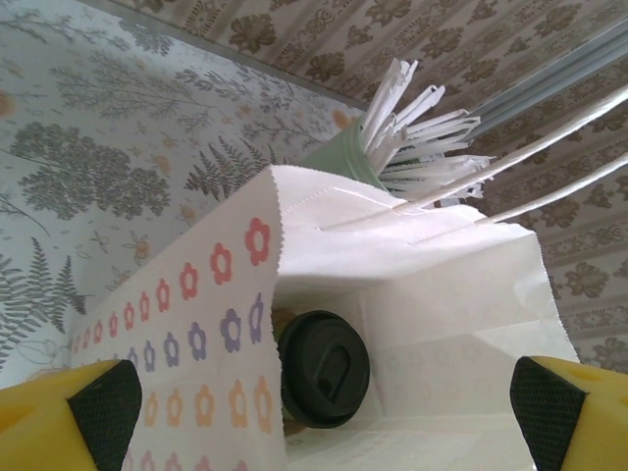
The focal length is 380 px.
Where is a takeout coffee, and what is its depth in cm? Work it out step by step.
Location: (324, 368)
Endpoints: (320, 310), (328, 428)
Span in the image = √((328 − 320)² + (428 − 310)²) = 118 px
Actual span ≈ 8.7 cm
Distance = focal length × actual span / span in the image = 380 × 8.7 / 118 = 28.0 cm
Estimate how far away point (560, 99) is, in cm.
76.3
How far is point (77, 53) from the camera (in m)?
0.372
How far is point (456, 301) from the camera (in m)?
0.273
